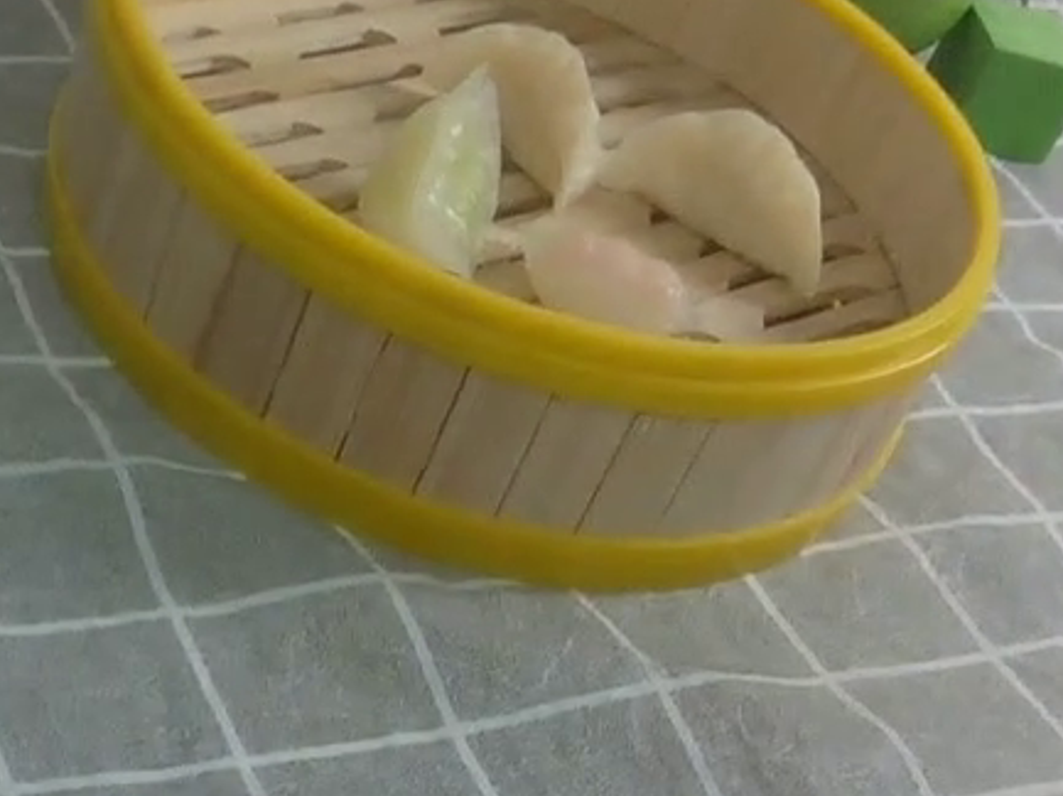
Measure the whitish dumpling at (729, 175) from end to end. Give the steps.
Actual size ≈ 5.1 cm
Edges: (638, 128), (821, 224)
Apparent size = √((821 - 638)² + (224 - 128)²) = 207 px
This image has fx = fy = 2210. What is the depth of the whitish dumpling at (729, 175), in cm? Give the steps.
Distance = focal length × actual size / apparent size = 2210 × 5.1 / 207 = 54.4 cm
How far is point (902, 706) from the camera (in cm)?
51.5
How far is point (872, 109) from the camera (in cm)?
56.5
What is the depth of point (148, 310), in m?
0.491
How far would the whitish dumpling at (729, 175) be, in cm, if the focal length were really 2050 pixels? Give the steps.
Distance = focal length × actual size / apparent size = 2050 × 5.1 / 207 = 50.5 cm
